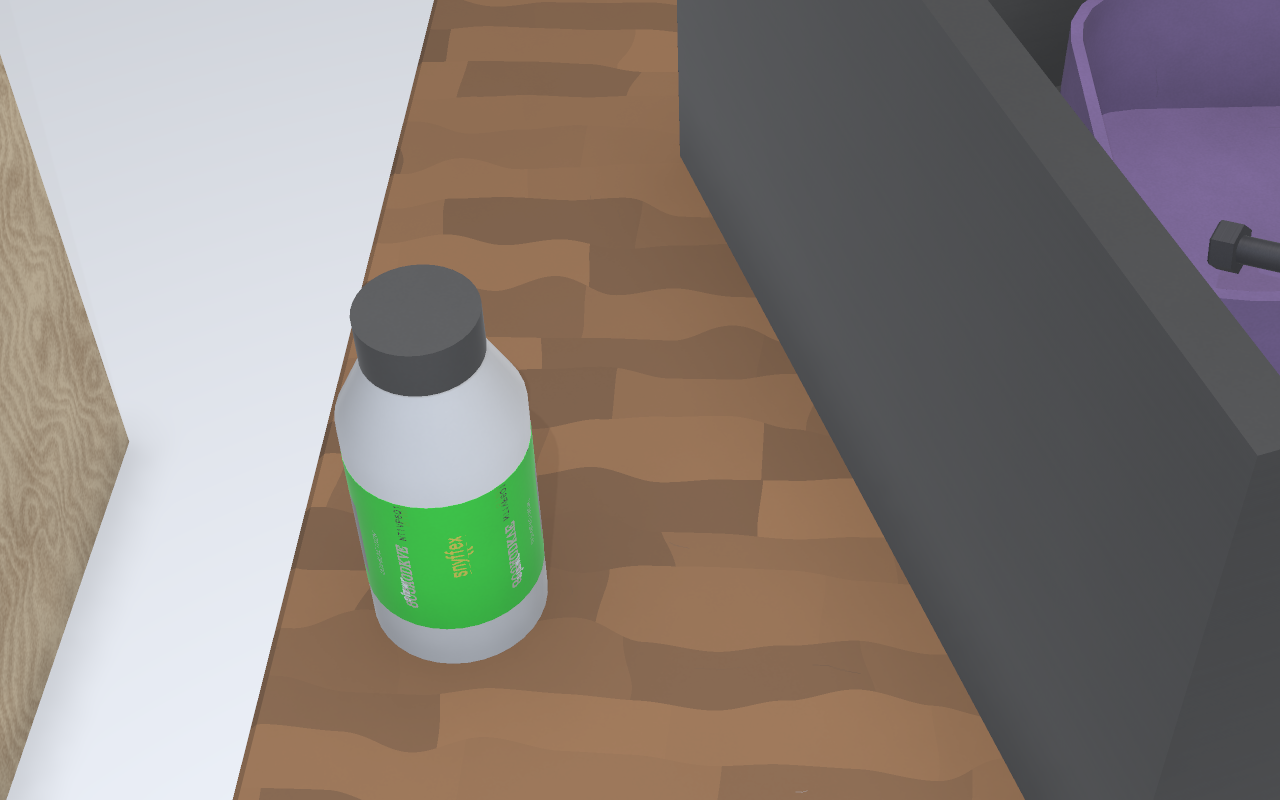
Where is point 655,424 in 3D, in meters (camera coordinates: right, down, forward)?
(0.004, 0.007, 0.555)

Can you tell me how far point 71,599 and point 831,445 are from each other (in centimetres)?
85.8

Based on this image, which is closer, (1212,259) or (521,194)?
(1212,259)

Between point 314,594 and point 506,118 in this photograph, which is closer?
point 314,594

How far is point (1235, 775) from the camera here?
39.6 centimetres

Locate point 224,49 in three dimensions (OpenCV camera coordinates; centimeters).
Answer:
(-36.5, -30.8, 170.0)

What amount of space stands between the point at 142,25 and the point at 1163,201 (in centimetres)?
130.6

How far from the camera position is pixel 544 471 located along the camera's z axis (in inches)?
21.43

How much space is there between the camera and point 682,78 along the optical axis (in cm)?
60.9

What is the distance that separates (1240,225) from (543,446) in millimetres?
201

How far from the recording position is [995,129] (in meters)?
0.385

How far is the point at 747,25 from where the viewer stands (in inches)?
20.80

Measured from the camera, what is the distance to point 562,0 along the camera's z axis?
699mm

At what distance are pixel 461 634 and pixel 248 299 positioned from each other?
3.381 feet

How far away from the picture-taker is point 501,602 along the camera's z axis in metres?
0.488

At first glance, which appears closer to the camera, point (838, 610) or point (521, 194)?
point (838, 610)

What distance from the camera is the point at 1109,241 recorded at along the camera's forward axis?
35.2 centimetres
